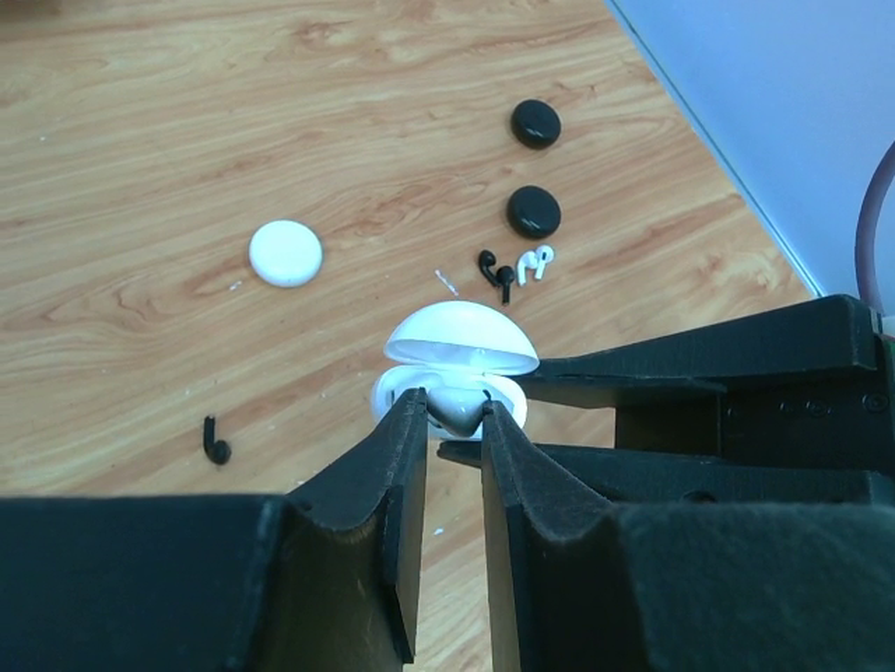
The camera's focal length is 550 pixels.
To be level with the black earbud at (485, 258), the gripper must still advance 25.5 centimetres.
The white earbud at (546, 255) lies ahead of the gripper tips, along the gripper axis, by 27.3 centimetres.
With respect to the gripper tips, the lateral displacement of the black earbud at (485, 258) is 1.9 centimetres right.
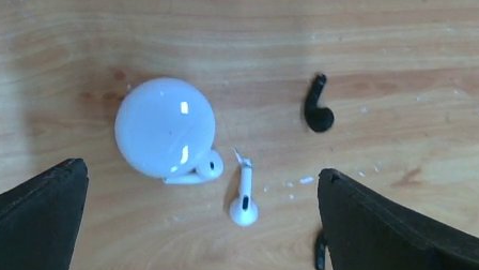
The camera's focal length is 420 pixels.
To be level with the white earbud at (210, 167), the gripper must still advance 4.1 centimetres.
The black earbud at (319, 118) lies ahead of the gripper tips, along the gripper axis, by 7.0 centimetres.
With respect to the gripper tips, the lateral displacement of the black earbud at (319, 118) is 6.4 centimetres right.
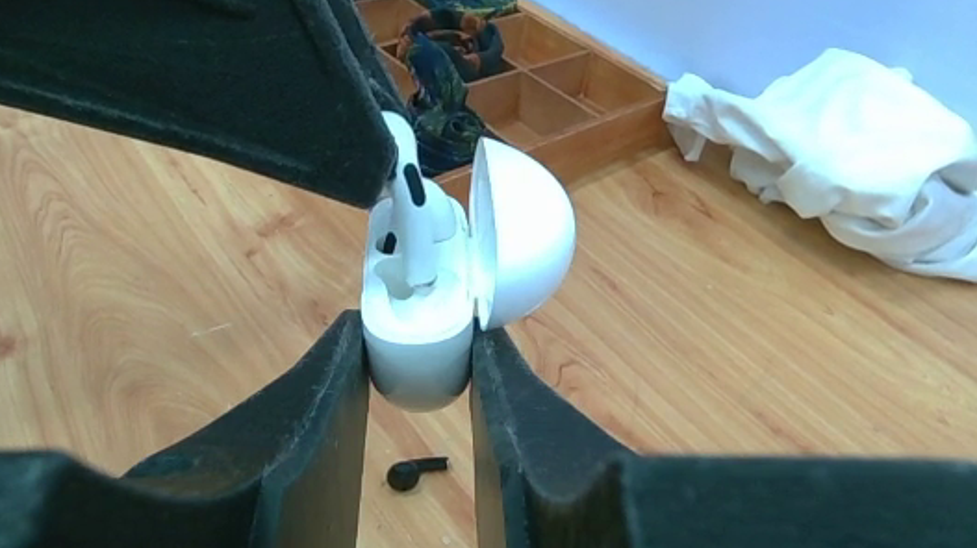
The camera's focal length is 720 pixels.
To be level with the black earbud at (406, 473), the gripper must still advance 5.2 centimetres.
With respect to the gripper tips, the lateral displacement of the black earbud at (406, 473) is 1.5 centimetres left.
